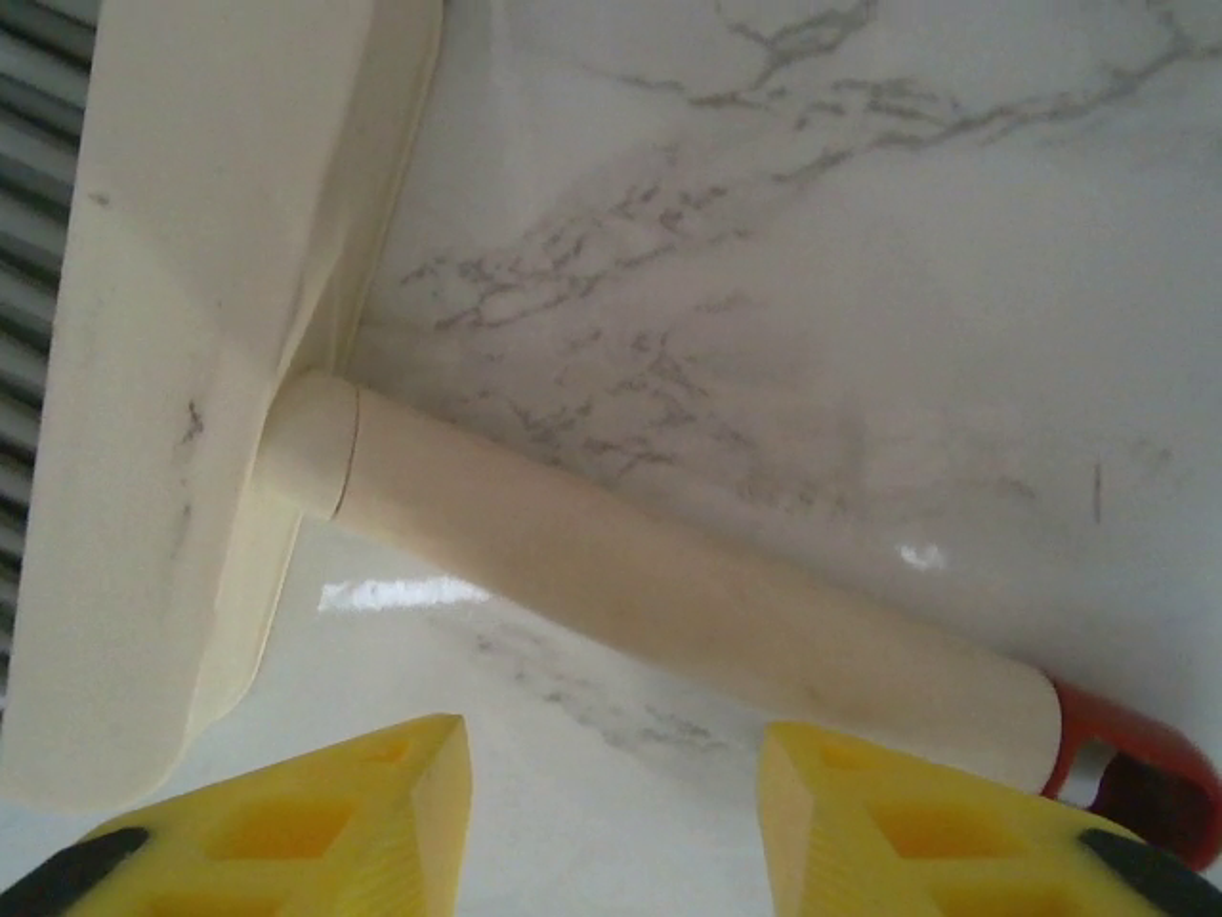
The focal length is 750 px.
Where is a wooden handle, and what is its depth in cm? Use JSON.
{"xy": [694, 602], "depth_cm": 10.4}
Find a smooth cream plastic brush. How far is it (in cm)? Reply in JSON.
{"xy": [243, 153], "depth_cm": 8.6}
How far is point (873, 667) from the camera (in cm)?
10.4
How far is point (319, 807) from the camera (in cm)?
7.2
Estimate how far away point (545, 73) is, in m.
0.100
